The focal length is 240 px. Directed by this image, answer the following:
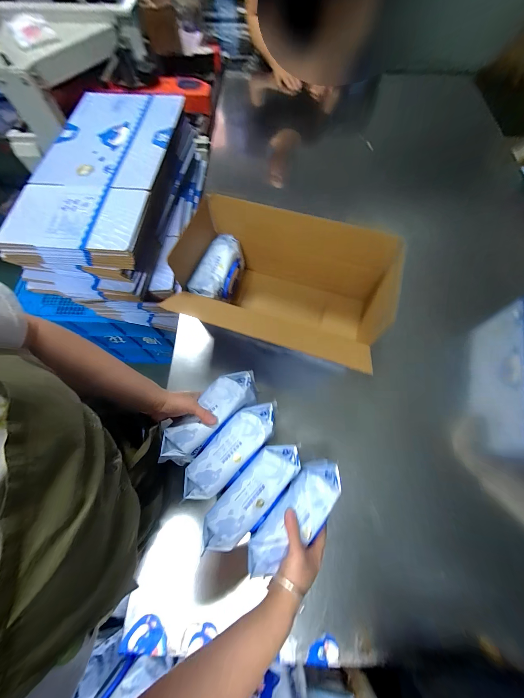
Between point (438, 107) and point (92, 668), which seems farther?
point (438, 107)

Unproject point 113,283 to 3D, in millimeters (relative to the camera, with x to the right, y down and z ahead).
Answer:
(-383, -170, 632)

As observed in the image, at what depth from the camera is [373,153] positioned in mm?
1587

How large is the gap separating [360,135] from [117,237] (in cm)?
172.7

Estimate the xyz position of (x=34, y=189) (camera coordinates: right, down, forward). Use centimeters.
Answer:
(-58.2, -40.8, 62.5)

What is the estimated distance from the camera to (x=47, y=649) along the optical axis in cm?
14.7

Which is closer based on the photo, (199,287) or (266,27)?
(199,287)

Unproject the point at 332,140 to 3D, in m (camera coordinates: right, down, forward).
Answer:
(0.465, -1.369, 1.605)

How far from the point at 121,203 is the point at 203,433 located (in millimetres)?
587

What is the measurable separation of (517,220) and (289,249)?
1423 mm

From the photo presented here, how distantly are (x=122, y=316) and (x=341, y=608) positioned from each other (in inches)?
39.59

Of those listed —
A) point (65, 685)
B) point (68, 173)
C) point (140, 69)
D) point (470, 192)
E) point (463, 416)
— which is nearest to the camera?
point (65, 685)

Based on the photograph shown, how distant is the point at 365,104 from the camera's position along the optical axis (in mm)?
1357

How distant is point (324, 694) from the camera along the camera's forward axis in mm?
468

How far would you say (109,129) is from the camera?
0.718m

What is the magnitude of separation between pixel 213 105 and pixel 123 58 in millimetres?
396

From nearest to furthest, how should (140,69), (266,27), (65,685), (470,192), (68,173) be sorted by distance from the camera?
(65,685) → (68,173) → (140,69) → (470,192) → (266,27)

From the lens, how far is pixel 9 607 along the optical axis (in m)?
0.135

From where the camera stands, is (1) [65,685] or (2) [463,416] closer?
(1) [65,685]

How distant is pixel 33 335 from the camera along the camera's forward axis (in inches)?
12.53

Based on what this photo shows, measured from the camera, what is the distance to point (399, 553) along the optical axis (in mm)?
494

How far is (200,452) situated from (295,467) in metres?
0.167

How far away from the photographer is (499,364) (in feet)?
2.341
